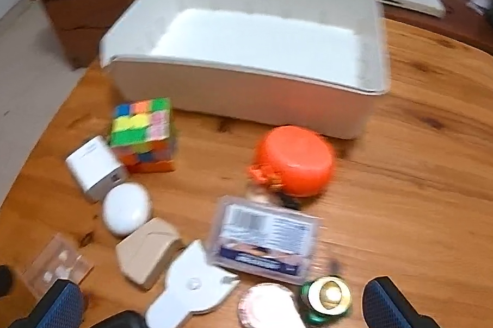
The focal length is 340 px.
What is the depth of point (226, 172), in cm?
34.4
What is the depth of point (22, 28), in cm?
182.6
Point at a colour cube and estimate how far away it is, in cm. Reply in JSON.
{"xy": [141, 132], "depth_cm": 31.0}
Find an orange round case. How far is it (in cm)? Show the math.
Location: (293, 162)
Edge pixels: (257, 148), (332, 174)
Span in pixels = √((332 - 257)² + (174 - 148)²) = 79 px
Real span ≈ 7.2 cm
Depth = focal length · real span / span in pixels = 340 · 7.2 / 79 = 31.0 cm
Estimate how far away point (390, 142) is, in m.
0.349
